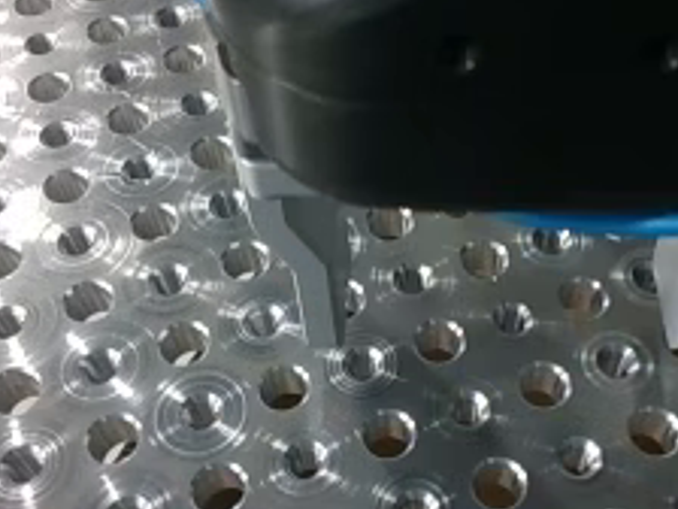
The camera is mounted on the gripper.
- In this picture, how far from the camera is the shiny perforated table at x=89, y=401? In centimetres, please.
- That's 16.1 centimetres.
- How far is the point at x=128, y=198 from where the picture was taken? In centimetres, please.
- I'd say 18.7 centimetres.
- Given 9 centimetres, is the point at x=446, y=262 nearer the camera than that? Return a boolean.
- False
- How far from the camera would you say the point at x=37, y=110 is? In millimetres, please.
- I'd say 201 millimetres.
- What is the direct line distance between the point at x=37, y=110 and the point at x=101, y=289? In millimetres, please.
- ~49 millimetres
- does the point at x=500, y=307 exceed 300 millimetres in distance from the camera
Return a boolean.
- False
